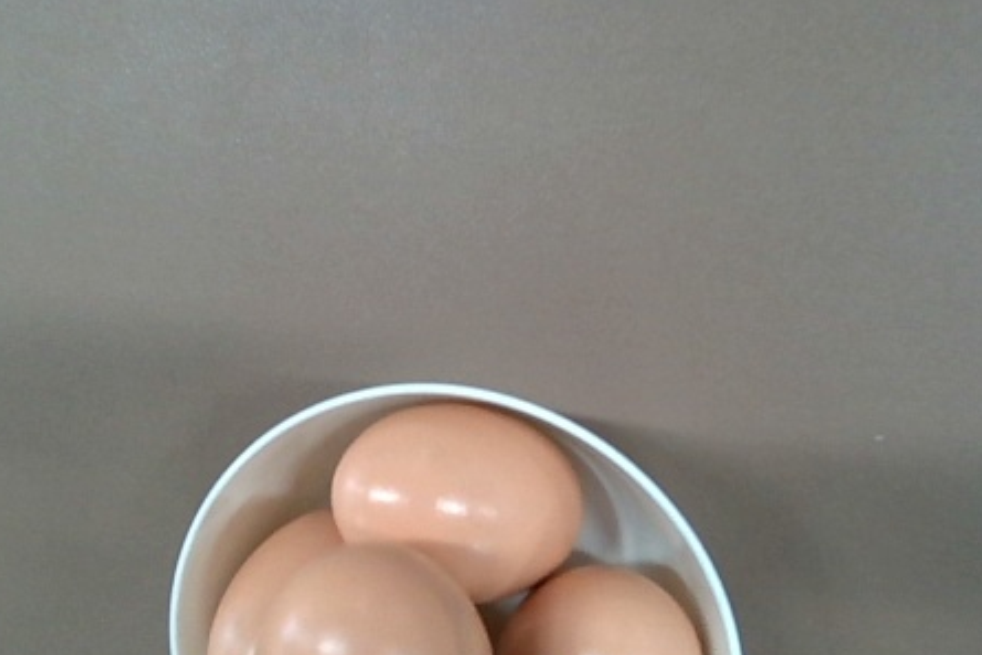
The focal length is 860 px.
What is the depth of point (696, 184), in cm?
19.3
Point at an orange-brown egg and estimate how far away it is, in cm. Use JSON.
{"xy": [610, 645], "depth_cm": 16.1}
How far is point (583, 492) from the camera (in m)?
0.177
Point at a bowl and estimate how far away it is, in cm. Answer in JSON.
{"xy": [281, 477], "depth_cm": 18.8}
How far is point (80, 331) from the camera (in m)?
0.234
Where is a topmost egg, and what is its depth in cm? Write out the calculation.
Location: (453, 479)
Edges: (353, 443), (573, 545)
Size in pixels = sqrt((573 - 353)**2 + (545 - 443)**2) = 242 px
Physical size ~ 4.8 cm
Distance from the camera = focal length * physical size / size in pixels = 860 * 4.8 / 242 = 17.1 cm
